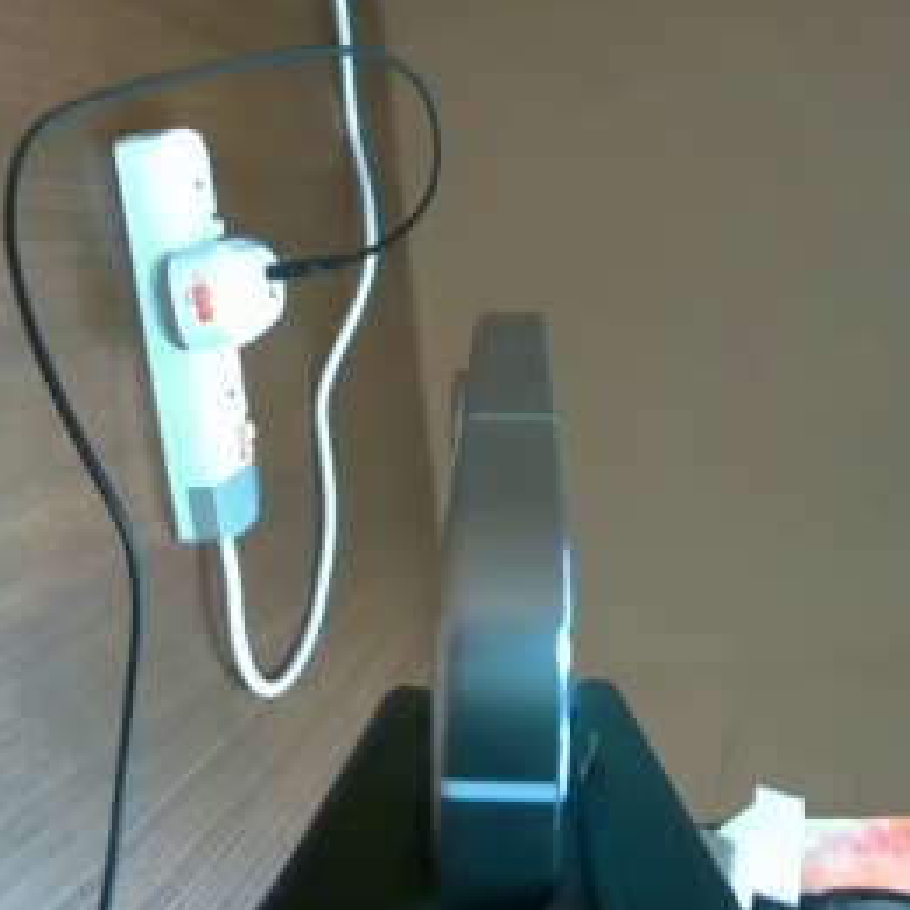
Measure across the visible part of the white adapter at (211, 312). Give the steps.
True span ~ 20.1 cm
Edges: (183, 131), (246, 525)
Span in pixels = sqrt((246 - 183)**2 + (525 - 131)**2) = 399 px
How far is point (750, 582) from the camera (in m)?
0.93
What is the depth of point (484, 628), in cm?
7.2
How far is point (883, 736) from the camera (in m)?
0.93
